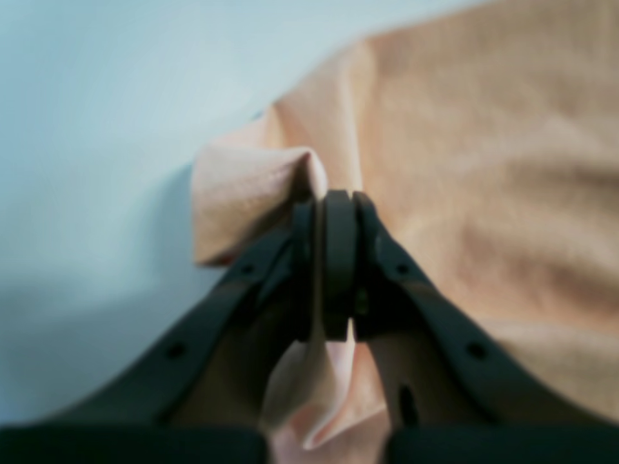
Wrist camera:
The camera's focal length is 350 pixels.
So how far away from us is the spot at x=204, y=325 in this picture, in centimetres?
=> 6.8
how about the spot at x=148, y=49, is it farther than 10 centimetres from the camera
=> Yes.
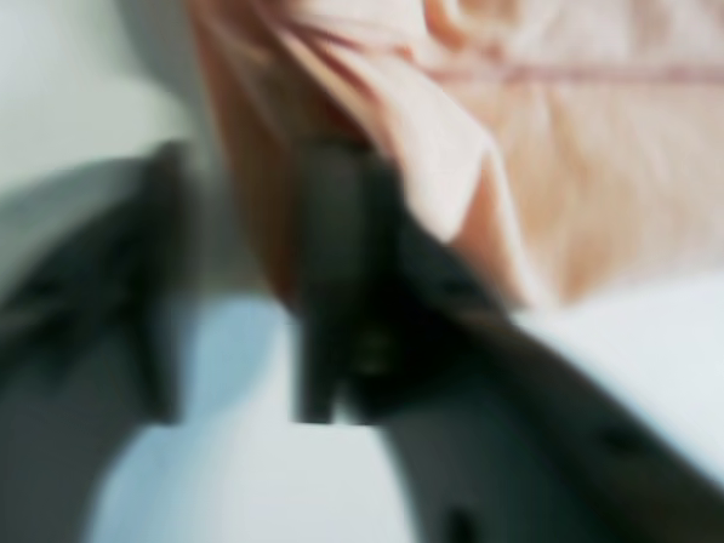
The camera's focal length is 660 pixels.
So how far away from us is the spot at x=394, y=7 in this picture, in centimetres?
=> 11.5
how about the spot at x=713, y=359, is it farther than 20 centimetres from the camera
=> No.
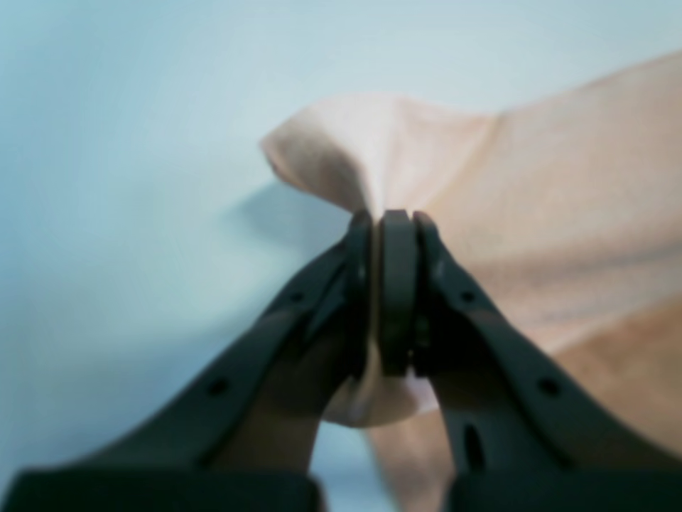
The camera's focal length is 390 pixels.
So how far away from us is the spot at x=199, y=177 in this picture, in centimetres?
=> 22.0
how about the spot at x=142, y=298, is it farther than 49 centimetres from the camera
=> No.
